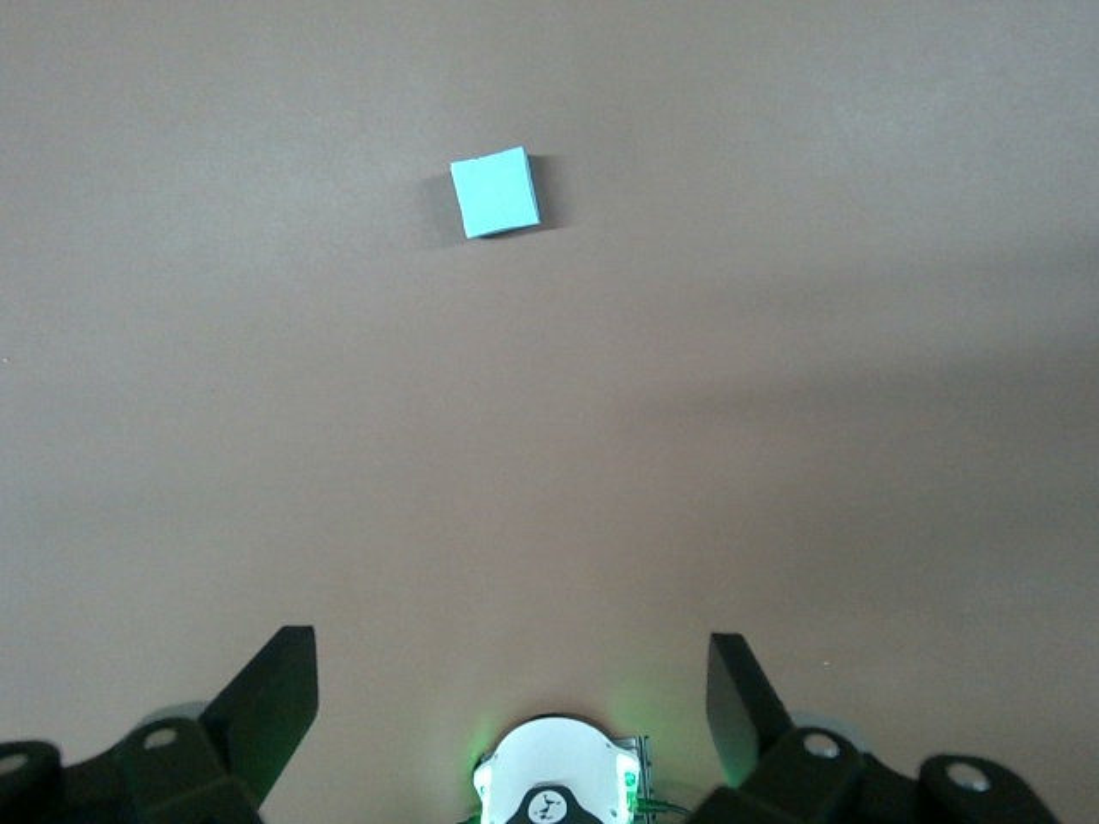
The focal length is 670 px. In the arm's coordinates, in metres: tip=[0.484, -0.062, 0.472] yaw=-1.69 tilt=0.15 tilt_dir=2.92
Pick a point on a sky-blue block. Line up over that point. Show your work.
Sky-blue block: pixel (493, 184)
Spot straight below the gripper: (551, 364)
Error right in the image ~ -0.041 m
Error up in the image ~ 0.155 m
Image right, in the arm's axes = (cos(yaw), sin(yaw)) = (cos(-1.69), sin(-1.69)) = (-0.119, -0.993)
Image up, in the arm's axes = (-sin(yaw), cos(yaw)) = (0.993, -0.119)
Move = error right * image right + error up * image up = -0.041 * (-0.119, -0.993) + 0.155 * (0.993, -0.119) = (0.159, 0.022) m
Target = tip + move = (0.484, -0.062) + (0.159, 0.022) = (0.643, -0.040) m
Length of the move = sqrt(0.159**2 + 0.022**2) = 0.161 m
Already lined up (within 0.02 m)? 0.161 >= 0.02, so no
